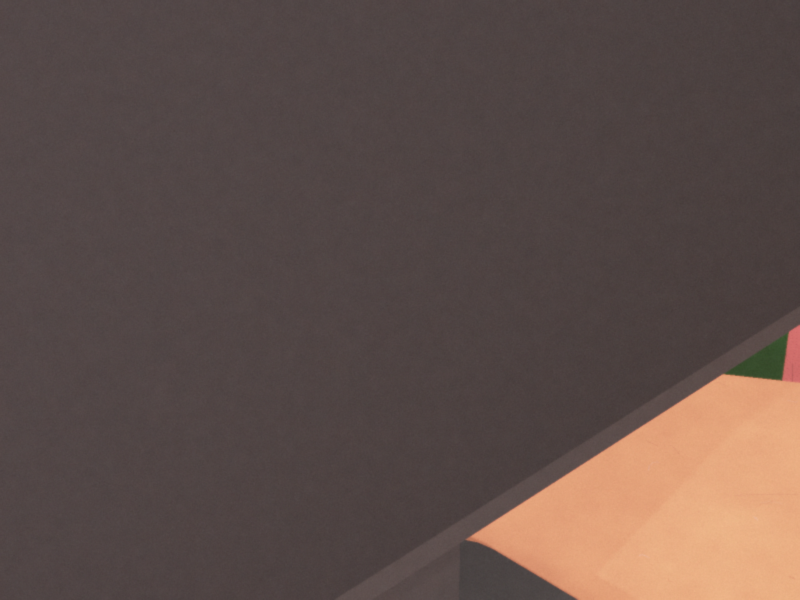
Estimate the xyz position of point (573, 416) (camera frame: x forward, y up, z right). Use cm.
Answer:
(62.3, -4.4, 6.5)

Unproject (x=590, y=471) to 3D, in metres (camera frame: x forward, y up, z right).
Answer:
(0.805, -0.083, 0.093)

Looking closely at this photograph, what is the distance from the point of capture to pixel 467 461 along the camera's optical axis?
1.910 feet

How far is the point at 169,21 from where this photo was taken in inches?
16.37

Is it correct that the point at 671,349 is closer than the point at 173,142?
No

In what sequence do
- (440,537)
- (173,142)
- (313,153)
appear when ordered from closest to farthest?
(173,142) < (313,153) < (440,537)

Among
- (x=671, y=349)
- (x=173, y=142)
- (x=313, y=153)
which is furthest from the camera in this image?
(x=671, y=349)

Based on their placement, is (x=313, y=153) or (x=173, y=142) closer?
(x=173, y=142)

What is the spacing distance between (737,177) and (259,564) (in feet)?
0.832

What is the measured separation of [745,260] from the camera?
2.217 ft

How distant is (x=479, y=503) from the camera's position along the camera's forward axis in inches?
23.52

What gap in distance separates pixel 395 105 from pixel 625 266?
15.6cm

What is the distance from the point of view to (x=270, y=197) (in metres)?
0.464

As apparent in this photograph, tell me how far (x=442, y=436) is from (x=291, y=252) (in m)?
0.116

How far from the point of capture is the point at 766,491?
791 millimetres

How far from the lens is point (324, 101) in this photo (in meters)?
0.466

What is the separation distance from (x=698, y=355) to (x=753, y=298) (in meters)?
0.039

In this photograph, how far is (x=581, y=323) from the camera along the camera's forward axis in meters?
0.604

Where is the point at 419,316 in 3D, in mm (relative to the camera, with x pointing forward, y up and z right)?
(533, -5, 6)

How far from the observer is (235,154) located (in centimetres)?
44.9

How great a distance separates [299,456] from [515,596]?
225mm

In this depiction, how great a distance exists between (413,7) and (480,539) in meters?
0.343

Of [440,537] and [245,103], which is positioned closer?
[245,103]
